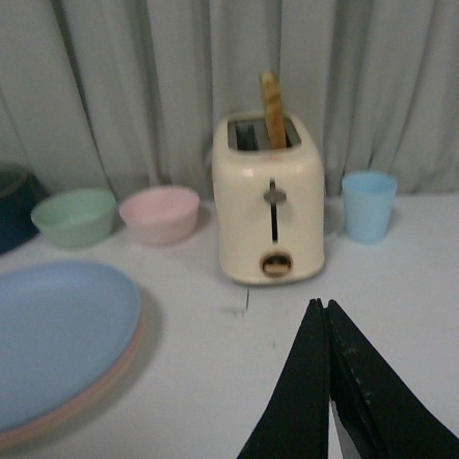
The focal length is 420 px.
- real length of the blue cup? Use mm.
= 110
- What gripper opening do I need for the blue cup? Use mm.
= 66
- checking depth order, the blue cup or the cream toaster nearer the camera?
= cream toaster
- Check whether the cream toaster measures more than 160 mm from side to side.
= No
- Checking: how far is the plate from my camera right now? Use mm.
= 442
